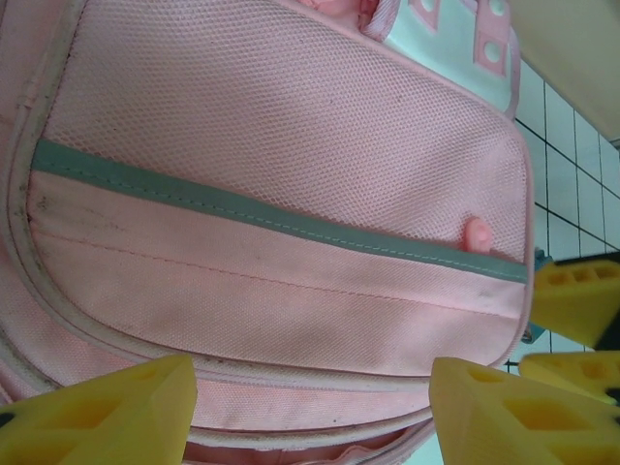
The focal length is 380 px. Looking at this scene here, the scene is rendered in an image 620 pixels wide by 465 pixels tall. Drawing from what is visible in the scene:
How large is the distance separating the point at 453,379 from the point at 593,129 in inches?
29.78

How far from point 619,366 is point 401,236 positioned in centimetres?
11.3

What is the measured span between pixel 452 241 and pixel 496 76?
127mm

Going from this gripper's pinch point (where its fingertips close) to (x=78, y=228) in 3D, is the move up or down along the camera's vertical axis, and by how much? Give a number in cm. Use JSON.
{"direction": "up", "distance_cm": 3.6}

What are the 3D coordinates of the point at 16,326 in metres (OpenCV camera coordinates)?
(-0.092, 0.029, 0.119)

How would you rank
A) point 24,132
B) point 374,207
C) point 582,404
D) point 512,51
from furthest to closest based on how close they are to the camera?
point 512,51
point 374,207
point 24,132
point 582,404

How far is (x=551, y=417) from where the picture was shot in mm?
70

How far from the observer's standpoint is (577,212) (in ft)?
1.857

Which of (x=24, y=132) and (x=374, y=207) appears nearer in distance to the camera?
(x=24, y=132)

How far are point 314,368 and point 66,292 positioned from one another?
0.295 ft

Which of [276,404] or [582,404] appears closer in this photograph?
[582,404]

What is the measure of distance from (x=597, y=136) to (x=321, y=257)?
0.728 metres

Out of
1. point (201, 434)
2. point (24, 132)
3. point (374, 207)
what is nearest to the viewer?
point (24, 132)

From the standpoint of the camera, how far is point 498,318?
18.3cm

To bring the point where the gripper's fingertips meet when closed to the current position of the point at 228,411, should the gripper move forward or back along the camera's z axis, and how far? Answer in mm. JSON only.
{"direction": "forward", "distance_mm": 49}

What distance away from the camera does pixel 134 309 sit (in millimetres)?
127

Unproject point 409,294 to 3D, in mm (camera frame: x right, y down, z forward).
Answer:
(44, 26, 167)

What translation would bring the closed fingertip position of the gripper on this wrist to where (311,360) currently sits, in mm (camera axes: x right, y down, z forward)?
(0, 14, 54)

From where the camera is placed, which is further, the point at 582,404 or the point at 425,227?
the point at 425,227

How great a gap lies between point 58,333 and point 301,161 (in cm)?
10.5

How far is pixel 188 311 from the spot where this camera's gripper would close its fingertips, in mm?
58

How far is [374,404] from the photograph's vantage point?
6.48 inches

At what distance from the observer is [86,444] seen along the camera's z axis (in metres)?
0.057

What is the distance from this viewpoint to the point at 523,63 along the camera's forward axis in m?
0.519

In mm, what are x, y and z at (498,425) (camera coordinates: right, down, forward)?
(31, 31, 62)

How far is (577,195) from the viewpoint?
57.4 cm

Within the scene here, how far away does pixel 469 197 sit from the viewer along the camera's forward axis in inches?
7.50
